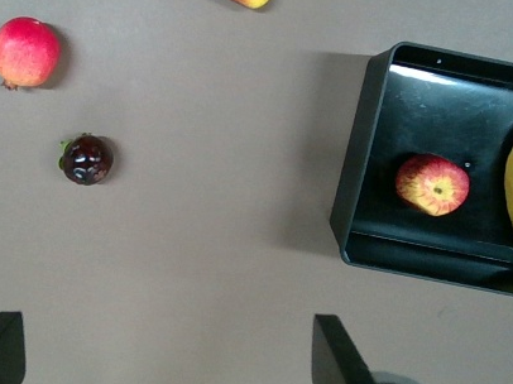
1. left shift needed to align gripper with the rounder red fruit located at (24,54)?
yes
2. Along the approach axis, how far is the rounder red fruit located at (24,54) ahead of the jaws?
38.7 centimetres
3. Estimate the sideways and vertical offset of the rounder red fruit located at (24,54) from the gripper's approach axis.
18.2 centimetres left and 13.9 centimetres up
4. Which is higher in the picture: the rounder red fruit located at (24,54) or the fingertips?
the rounder red fruit located at (24,54)
